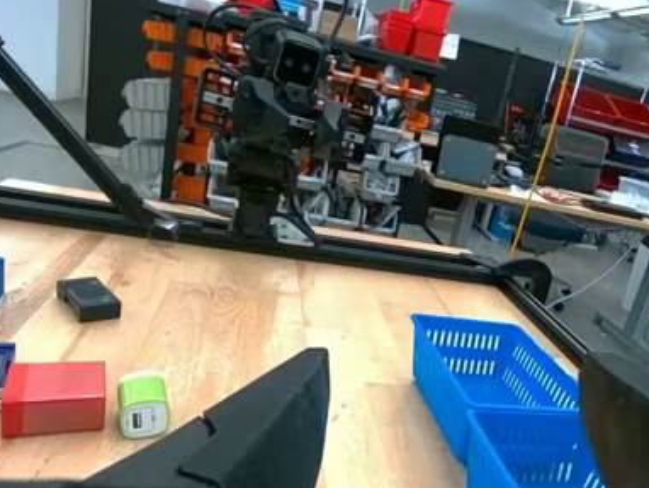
Along the gripper's forward direction, how far do the fingertips have left to the red charger at 53,391?
7.6 inches
Report the horizontal and vertical correction that brings the gripper in line with the red charger at 53,391.
8.8 inches to the left and 5.1 inches down
